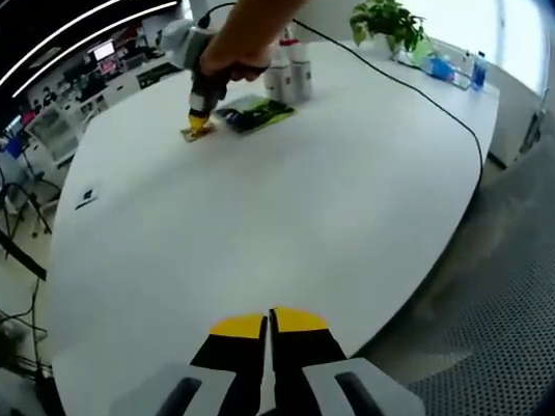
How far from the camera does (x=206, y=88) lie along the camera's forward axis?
0.890ft

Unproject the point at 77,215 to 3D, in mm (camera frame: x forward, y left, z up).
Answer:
(260, 342, -12)

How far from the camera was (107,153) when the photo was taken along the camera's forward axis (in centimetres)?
38.7

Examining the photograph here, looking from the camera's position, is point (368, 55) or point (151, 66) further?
point (151, 66)

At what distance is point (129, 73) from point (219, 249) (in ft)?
9.272

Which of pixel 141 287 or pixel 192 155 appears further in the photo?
pixel 192 155

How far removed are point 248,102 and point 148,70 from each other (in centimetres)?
228.3

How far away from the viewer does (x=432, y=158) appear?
0.883ft

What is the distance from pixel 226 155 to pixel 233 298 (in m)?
0.206

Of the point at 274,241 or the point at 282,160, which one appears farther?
the point at 282,160

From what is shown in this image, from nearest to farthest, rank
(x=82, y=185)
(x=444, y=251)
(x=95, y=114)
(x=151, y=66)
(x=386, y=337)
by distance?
(x=386, y=337) < (x=444, y=251) < (x=82, y=185) < (x=95, y=114) < (x=151, y=66)

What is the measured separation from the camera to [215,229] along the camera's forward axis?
220 mm

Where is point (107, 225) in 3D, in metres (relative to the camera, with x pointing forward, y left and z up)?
(0.238, 0.235, -0.024)

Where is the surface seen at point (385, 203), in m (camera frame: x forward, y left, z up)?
(0.222, -0.119, 0.005)

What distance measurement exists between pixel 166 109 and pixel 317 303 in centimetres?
57.6

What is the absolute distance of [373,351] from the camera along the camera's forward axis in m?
0.134

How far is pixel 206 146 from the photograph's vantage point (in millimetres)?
329

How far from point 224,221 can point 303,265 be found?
0.311ft

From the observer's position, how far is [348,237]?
20.1cm

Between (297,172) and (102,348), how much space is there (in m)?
0.300

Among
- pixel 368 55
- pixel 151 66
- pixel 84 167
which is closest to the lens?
pixel 84 167

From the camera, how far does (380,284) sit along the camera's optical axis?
167 mm

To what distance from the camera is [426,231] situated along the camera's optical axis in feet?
0.632
